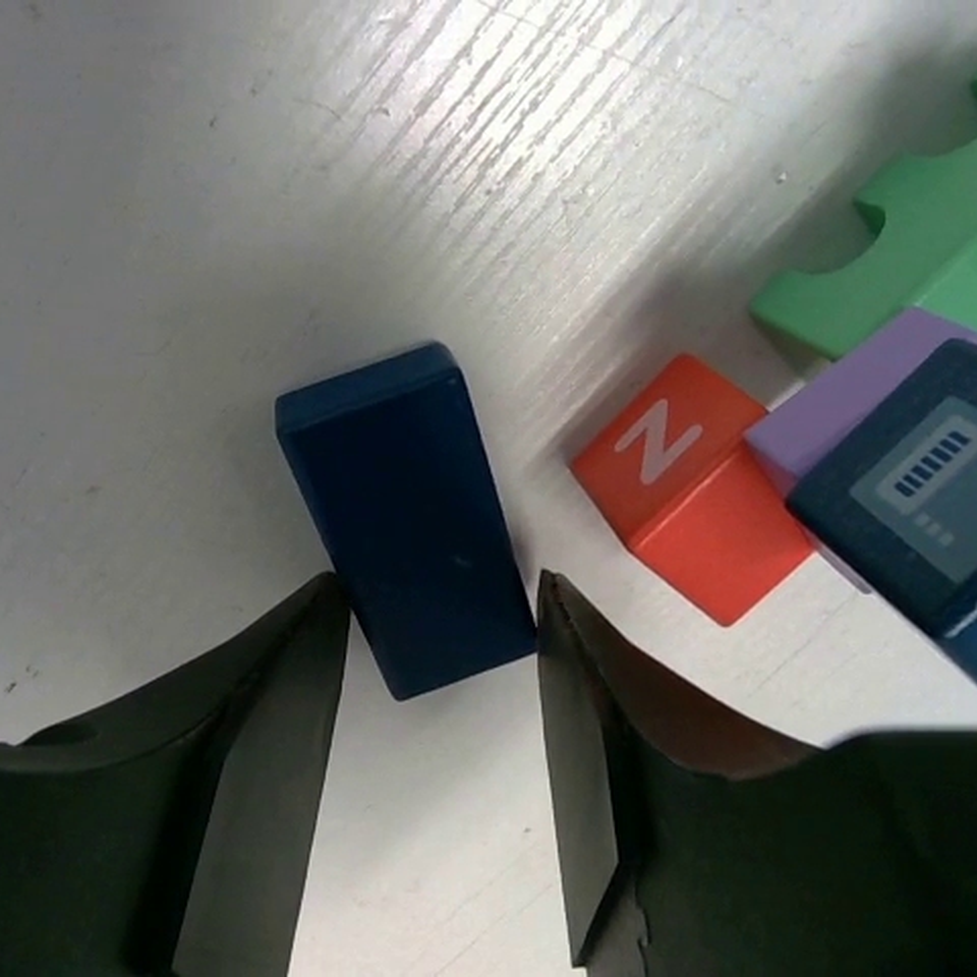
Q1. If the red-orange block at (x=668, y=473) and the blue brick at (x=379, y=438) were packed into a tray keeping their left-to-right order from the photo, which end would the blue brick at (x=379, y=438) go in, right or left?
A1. left

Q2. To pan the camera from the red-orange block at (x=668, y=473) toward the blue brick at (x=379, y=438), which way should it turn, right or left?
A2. left

